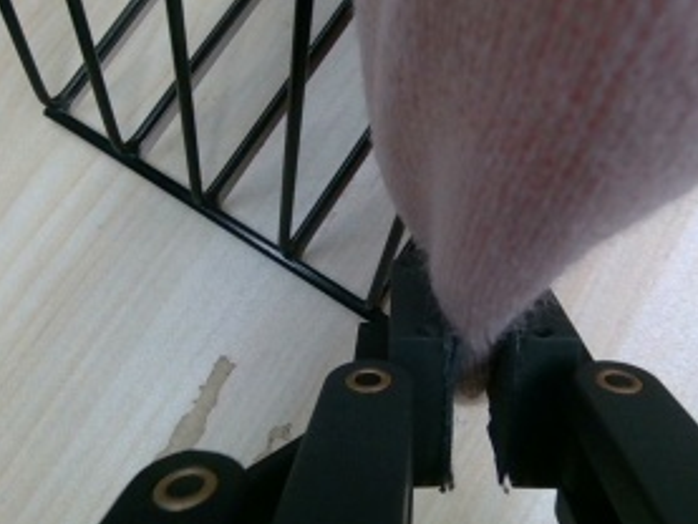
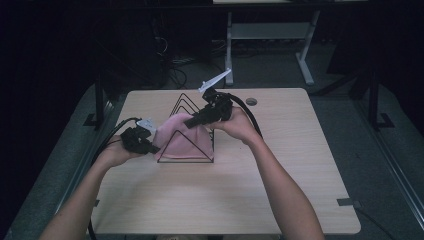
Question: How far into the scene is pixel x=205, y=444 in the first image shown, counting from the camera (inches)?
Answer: 6.8 in

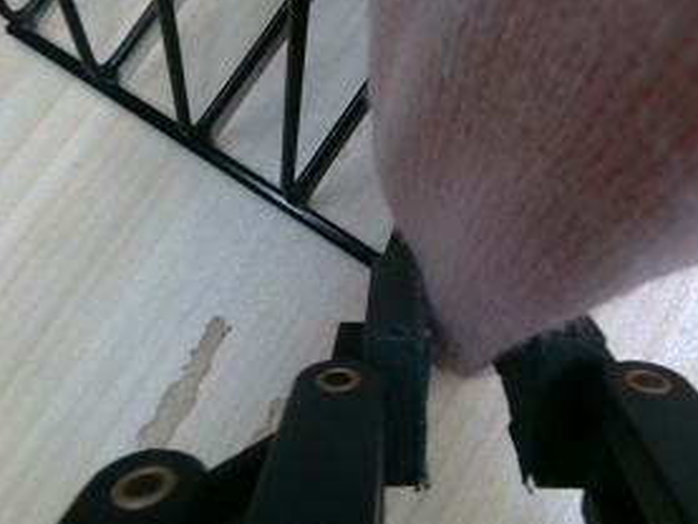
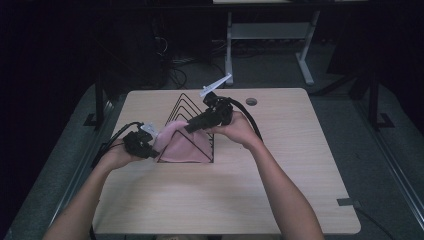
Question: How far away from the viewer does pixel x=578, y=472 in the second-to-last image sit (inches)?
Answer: 3.1 in

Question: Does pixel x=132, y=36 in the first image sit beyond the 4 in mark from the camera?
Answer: yes

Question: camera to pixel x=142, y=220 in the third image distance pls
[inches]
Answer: 6.2 in

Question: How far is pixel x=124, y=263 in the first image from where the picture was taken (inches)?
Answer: 7.3 in

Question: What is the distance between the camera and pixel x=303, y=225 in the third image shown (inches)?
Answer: 6.0 in

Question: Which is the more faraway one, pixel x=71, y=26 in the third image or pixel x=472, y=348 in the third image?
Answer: pixel x=71, y=26 in the third image

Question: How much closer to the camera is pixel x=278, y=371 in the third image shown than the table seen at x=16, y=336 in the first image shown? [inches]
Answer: 1.5 in

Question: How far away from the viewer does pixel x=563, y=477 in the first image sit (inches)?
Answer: 2.9 in

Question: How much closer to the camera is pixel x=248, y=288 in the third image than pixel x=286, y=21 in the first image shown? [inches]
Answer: 1.6 in

